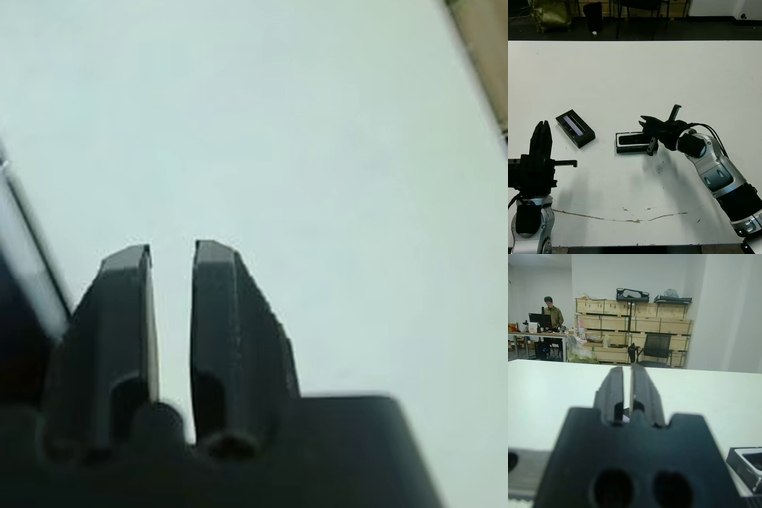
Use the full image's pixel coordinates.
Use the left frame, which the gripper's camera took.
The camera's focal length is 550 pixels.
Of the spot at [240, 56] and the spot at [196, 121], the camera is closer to the spot at [196, 121].
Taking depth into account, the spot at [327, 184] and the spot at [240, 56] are 68 mm apart.
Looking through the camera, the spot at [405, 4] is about 450 mm away.
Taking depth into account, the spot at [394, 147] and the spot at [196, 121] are 171 mm apart.
